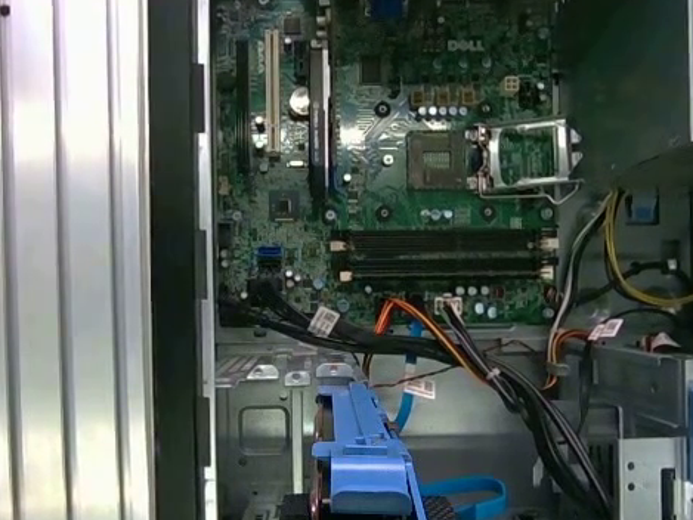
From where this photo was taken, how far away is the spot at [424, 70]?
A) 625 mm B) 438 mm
B
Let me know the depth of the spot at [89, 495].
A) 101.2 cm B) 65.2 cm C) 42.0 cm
C
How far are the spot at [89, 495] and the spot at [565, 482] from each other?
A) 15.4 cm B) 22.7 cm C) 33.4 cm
C
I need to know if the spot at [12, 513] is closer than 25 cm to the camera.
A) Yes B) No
B
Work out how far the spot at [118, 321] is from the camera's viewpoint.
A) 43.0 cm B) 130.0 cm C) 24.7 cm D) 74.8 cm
A
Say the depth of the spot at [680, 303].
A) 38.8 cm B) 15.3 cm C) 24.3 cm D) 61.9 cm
A
